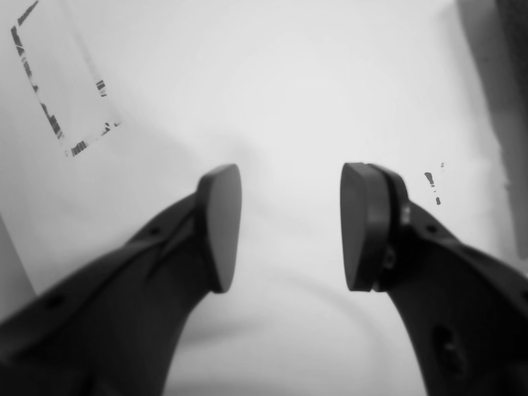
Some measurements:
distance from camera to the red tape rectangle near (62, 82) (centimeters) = 32.5
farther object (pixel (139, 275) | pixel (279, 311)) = pixel (279, 311)
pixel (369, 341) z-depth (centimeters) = 22.6
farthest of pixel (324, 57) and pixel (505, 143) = pixel (324, 57)
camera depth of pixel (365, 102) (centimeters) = 20.3
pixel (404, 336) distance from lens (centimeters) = 21.2
